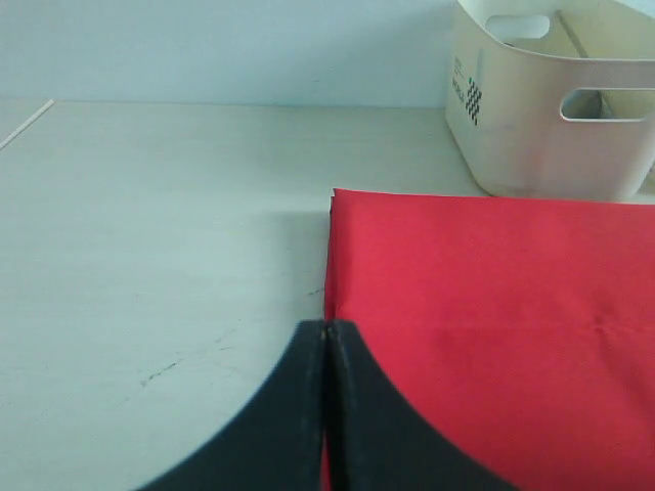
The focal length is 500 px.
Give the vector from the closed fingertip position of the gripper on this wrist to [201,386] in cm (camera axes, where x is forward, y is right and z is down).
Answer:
(18.4, -7.6, 6.6)

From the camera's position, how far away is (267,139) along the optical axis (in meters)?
0.57

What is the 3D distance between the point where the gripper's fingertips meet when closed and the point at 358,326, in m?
0.21

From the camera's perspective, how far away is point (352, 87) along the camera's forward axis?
63.1 cm

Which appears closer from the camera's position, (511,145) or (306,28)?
(511,145)

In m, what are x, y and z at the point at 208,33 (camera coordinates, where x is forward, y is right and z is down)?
(0.590, -0.136, -0.221)

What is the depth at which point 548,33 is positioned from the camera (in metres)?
0.59

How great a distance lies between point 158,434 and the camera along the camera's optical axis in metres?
0.28

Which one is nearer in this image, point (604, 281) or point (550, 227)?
point (604, 281)

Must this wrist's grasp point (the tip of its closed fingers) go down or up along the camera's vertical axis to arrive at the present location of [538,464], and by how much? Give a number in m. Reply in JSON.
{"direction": "down", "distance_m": 0.089}

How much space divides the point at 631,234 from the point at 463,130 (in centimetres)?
19.5

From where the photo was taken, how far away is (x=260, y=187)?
1.595 feet

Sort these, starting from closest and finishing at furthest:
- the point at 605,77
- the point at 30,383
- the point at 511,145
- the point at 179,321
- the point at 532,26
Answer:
the point at 30,383 < the point at 179,321 < the point at 605,77 < the point at 511,145 < the point at 532,26

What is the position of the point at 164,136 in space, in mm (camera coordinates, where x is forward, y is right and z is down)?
(569, -181, -97)

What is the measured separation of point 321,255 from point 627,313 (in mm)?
217

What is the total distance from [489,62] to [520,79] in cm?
3.8

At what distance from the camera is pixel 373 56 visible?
0.61 meters

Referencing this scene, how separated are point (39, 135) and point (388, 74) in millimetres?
409

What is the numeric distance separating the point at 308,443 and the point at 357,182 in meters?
0.43

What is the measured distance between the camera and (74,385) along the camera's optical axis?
0.30 meters

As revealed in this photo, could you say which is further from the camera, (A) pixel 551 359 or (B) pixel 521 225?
(B) pixel 521 225

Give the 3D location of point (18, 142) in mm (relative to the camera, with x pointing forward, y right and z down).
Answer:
(553, -333, -87)

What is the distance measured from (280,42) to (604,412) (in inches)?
19.44

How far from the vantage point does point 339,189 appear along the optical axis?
44.9 centimetres

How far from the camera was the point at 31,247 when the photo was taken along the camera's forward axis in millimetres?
408

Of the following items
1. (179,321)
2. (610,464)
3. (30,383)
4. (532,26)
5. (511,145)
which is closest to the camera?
(610,464)

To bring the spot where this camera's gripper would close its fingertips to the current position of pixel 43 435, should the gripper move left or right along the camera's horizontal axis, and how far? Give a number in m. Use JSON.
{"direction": "left", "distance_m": 0.155}
